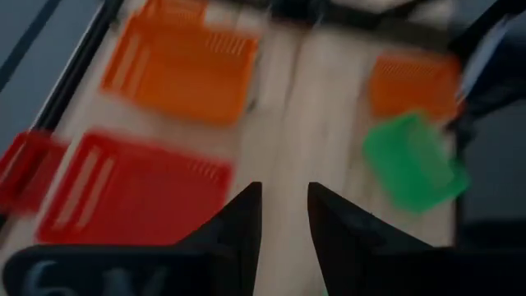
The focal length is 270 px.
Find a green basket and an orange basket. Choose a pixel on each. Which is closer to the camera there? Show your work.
Green basket: pixel (422, 179), depth ≈ 49.1 cm
Orange basket: pixel (179, 69), depth ≈ 34.2 cm
Depths: 34.2 < 49.1
Answer: orange basket
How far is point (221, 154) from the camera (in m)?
0.472
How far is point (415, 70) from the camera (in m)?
0.516
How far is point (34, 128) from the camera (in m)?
0.444
